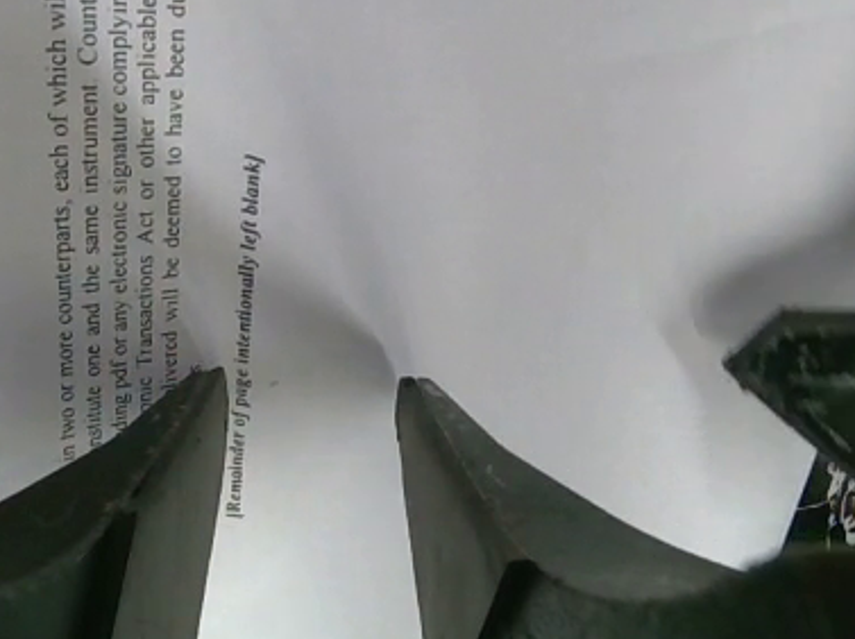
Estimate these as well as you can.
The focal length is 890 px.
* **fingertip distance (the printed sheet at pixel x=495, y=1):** 73 millimetres
